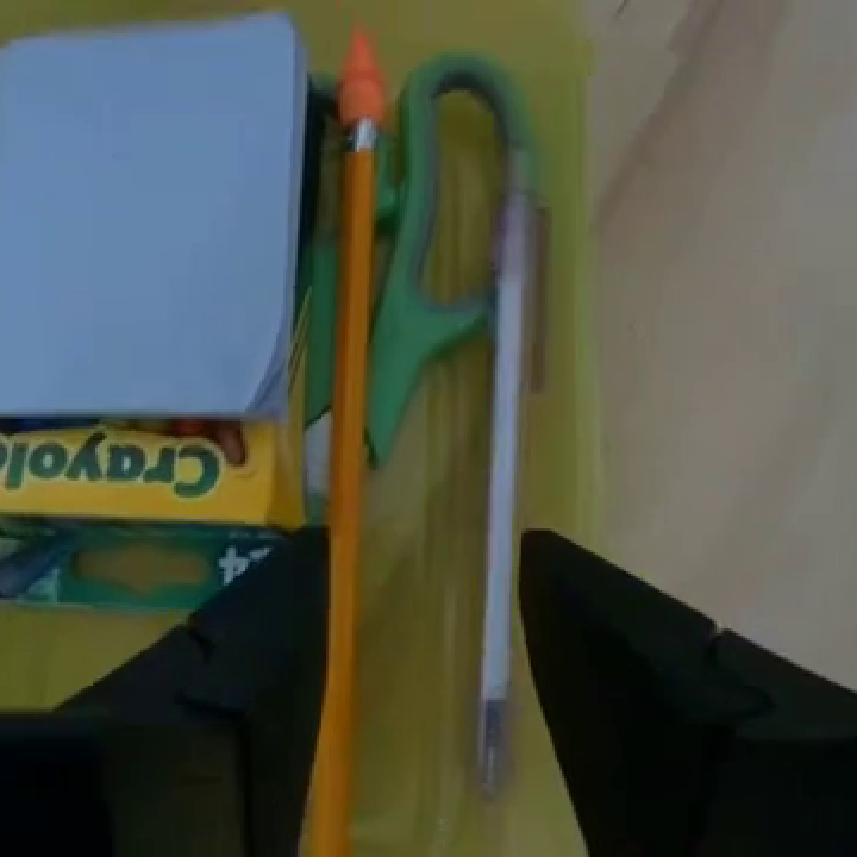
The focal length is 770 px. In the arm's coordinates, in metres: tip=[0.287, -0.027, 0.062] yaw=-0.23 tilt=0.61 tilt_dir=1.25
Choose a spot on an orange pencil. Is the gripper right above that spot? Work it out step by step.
Orange pencil: at (346, 379)
Going straight down, the gripper lands at: (386, 599)
Error right in the image ≈ -0.011 m
Error up in the image ≈ 0.048 m
Image right, in the arm's axes = (cos(yaw), sin(yaw)) = (cos(-0.23), sin(-0.23)) = (0.974, -0.228)
Image up, in the arm's axes = (-sin(yaw), cos(yaw)) = (0.228, 0.974)
Move = error right · image right + error up · image up = -0.011 · (0.974, -0.228) + 0.048 · (0.228, 0.974) = (0.000, 0.049) m
New position = tip + move = (0.287, -0.027) + (0.000, 0.049) = (0.287, 0.022) m
Distance to move = √(0.000² + 0.049²) = 0.049 m
Lined up (within 0.02 m)? 0.049 ≥ 0.02, so no
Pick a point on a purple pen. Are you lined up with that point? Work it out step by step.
Purple pen: at (503, 453)
Going straight down, the gripper lands at: (386, 599)
Error right in the image ≈ 0.026 m
Error up in the image ≈ 0.033 m
Image right, in the arm's axes = (cos(yaw), sin(yaw)) = (cos(-0.23), sin(-0.23)) = (0.974, -0.228)
Image up, in the arm's axes = (-sin(yaw), cos(yaw)) = (0.228, 0.974)
Move = error right · image right + error up · image up = 0.026 · (0.974, -0.228) + 0.033 · (0.228, 0.974) = (0.033, 0.026) m
New position = tip + move = (0.287, -0.027) + (0.033, 0.026) = (0.320, -0.001) m
Distance to move = √(0.033² + 0.026²) = 0.042 m
Lined up (within 0.02 m)? 0.042 ≥ 0.02, so no
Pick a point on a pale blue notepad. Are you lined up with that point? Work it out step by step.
Pale blue notepad: at (115, 215)
Going straight down, the gripper lands at: (386, 599)
Error right in the image ≈ -0.059 m
Error up in the image ≈ 0.075 m
Image right, in the arm's axes = (cos(yaw), sin(yaw)) = (cos(-0.23), sin(-0.23)) = (0.974, -0.228)
Image up, in the arm's axes = (-sin(yaw), cos(yaw)) = (0.228, 0.974)
Move = error right · image right + error up · image up = -0.059 · (0.974, -0.228) + 0.075 · (0.228, 0.974) = (-0.040, 0.087) m
New position = tip + move = (0.287, -0.027) + (-0.040, 0.087) = (0.247, 0.060) m
Distance to move = √((-0.040)² + 0.087²) = 0.096 m
Lined up (within 0.02 m)? 0.096 ≥ 0.02, so no
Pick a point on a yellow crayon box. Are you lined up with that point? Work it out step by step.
Yellow crayon box: at (105, 472)
Going straight down, the gripper lands at: (386, 599)
Error right in the image ≈ -0.060 m
Error up in the image ≈ 0.023 m
Image right, in the arm's axes = (cos(yaw), sin(yaw)) = (cos(-0.23), sin(-0.23)) = (0.974, -0.228)
Image up, in the arm's axes = (-sin(yaw), cos(yaw)) = (0.228, 0.974)
Move = error right · image right + error up · image up = -0.060 · (0.974, -0.228) + 0.023 · (0.228, 0.974) = (-0.053, 0.036) m
New position = tip + move = (0.287, -0.027) + (-0.053, 0.036) = (0.234, 0.009) m
Distance to move = √((-0.053)² + 0.036²) = 0.064 m
Lined up (within 0.02 m)? 0.064 ≥ 0.02, so no
